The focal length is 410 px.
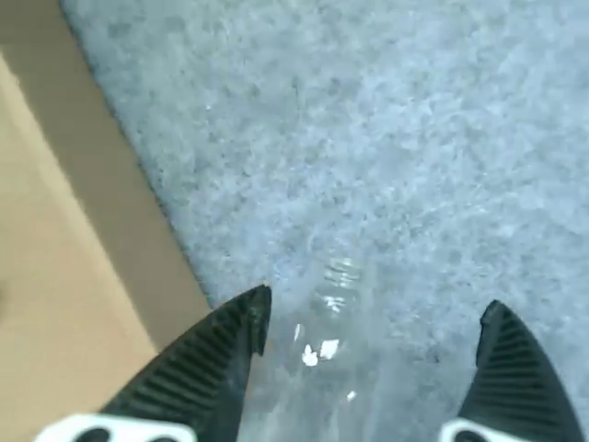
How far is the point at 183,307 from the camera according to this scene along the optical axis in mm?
124

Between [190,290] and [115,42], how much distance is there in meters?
0.08

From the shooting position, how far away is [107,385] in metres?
0.16

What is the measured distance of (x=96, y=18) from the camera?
5.27 inches

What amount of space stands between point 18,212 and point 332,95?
0.12m

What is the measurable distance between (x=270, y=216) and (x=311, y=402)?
0.07 metres

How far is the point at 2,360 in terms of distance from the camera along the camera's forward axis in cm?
16.1

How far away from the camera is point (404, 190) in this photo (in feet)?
0.43

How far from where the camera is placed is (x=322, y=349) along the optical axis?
5.71 inches

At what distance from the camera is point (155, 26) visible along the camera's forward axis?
0.13 meters

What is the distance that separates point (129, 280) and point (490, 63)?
11.7 centimetres

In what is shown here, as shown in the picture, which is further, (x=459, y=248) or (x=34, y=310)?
(x=34, y=310)

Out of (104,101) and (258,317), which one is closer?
(258,317)

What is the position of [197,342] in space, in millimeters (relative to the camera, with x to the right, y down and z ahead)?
(-25, 29, 99)

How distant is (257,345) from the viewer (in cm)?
11.1

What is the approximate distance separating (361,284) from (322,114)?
0.186 feet

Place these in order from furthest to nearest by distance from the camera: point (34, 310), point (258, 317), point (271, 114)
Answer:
point (34, 310) → point (271, 114) → point (258, 317)

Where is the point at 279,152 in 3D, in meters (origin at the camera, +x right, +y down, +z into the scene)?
(-0.008, -0.022, 0.134)

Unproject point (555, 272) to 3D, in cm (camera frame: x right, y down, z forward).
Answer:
(7.8, 1.6, 13.0)

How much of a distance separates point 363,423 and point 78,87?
144 mm

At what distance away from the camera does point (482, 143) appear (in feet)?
0.41

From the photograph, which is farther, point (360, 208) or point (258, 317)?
point (360, 208)

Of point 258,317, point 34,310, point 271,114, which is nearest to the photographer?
point 258,317
